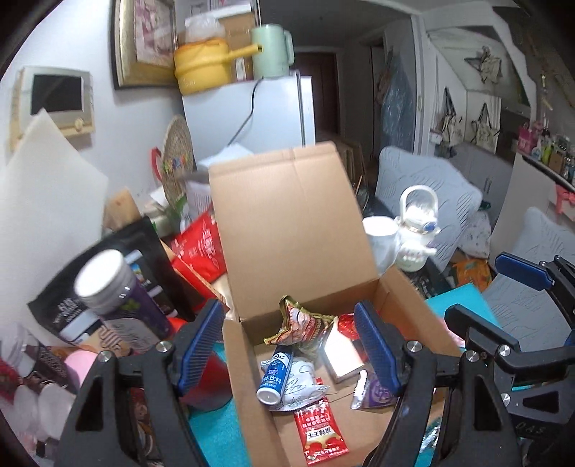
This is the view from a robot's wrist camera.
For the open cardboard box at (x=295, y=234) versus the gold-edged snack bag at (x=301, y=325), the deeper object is the open cardboard box.
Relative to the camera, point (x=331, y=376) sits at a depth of 11.6 inches.
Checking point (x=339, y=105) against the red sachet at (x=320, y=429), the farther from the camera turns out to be point (x=339, y=105).
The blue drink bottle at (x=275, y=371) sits 9.4 inches from the camera.
